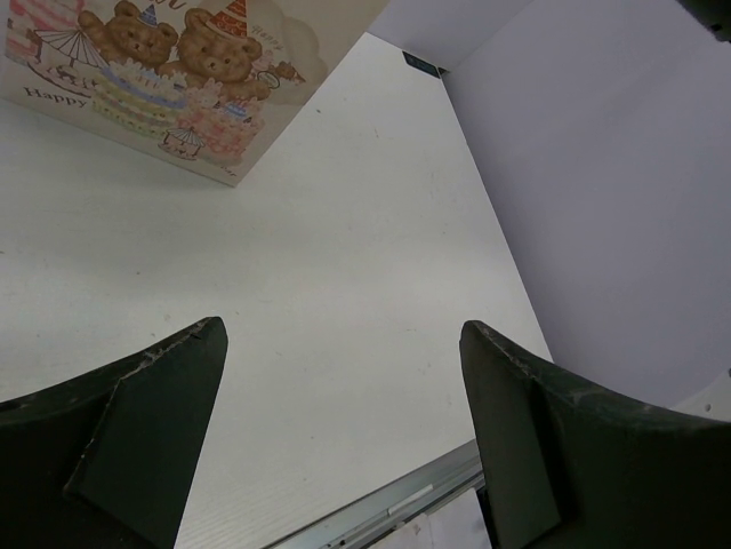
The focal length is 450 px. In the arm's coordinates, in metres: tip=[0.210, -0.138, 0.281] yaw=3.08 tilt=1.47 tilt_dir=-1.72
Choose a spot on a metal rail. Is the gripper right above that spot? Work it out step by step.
Metal rail: pixel (400, 503)
Going straight down, the gripper lands at: (114, 447)
Gap right in the picture ≈ 0.298 m
Gap up in the picture ≈ -0.019 m
Picture right, in the arm's axes = (cos(yaw), sin(yaw)) = (cos(3.08), sin(3.08)) = (-0.998, 0.062)
Picture up, in the arm's axes = (-sin(yaw), cos(yaw)) = (-0.062, -0.998)
Move = gap right * picture right + gap up * picture up = 0.298 * (-0.998, 0.062) + (-0.019) * (-0.062, -0.998) = (-0.296, 0.037) m
Goal = tip + move = (0.210, -0.138) + (-0.296, 0.037) = (-0.086, -0.101) m
Distance to move = sqrt((-0.296)^2 + 0.037^2) = 0.298 m
Lined up (within 0.02 m)? 0.298 >= 0.02, so no
